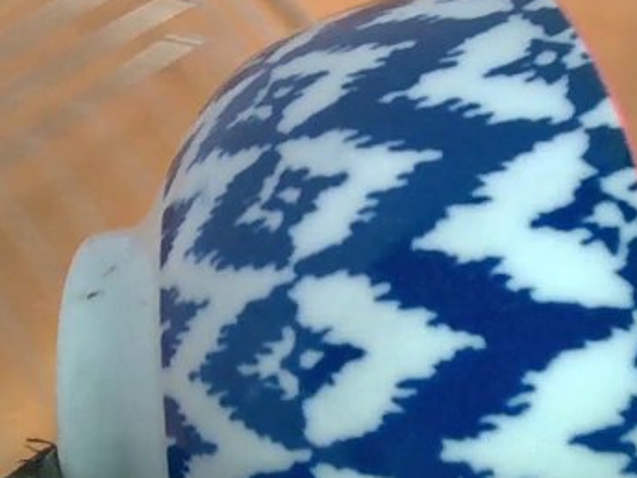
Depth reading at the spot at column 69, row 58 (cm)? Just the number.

41.0

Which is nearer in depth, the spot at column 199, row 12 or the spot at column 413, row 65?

spot at column 413, row 65

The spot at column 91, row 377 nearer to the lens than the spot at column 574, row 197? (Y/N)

N

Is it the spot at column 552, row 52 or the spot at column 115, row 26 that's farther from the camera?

spot at column 115, row 26

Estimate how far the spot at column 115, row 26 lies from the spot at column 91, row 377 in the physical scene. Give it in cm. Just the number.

37.0

